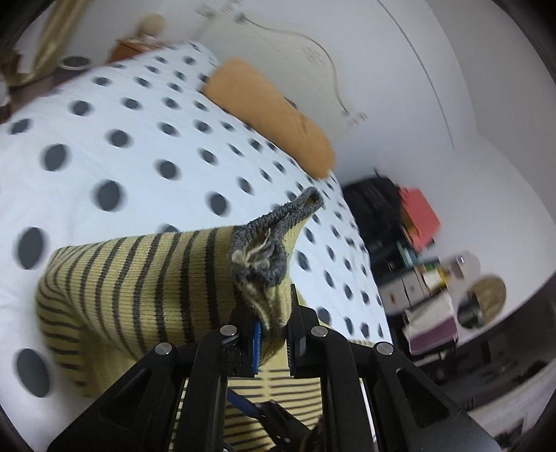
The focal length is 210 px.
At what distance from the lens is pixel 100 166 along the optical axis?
283 millimetres

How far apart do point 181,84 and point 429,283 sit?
2.081m

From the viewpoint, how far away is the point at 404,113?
4.902 ft

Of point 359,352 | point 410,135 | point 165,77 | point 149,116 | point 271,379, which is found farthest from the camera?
point 410,135

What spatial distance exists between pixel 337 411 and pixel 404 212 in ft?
7.039

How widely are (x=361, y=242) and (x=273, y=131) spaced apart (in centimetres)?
74.4

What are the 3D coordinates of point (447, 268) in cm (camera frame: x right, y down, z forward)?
(157.7, 32.6, 147.5)

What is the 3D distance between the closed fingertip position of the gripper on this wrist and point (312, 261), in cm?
54.3

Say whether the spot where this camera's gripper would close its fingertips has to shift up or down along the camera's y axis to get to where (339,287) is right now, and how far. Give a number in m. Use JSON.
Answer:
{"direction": "down", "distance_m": 0.154}

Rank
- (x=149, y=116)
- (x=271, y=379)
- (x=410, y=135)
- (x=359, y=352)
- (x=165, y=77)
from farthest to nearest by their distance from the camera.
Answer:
(x=410, y=135), (x=165, y=77), (x=149, y=116), (x=271, y=379), (x=359, y=352)

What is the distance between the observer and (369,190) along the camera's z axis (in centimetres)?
168.6

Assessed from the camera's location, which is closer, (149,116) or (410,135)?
(149,116)

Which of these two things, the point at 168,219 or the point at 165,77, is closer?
the point at 168,219

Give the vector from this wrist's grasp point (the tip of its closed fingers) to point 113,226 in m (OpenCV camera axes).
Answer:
(-0.256, -0.045, 0.138)

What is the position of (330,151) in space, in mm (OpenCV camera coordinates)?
(318, -469, 1149)

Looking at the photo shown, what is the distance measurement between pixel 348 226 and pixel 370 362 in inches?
43.70

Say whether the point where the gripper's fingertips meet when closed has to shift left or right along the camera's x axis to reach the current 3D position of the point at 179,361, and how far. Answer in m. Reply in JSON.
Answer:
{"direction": "left", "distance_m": 0.034}

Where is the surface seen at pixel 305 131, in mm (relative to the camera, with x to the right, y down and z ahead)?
(160, -536, 1032)

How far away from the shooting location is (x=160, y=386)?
4.5cm

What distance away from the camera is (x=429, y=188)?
6.471 feet

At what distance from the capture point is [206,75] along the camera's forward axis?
81.1 centimetres

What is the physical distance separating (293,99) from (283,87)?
13.2 cm

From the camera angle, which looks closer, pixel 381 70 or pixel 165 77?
pixel 165 77

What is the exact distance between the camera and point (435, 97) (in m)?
1.283

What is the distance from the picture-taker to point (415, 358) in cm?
113.5

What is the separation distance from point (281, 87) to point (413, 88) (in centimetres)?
119.9

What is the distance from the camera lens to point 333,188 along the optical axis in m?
1.309
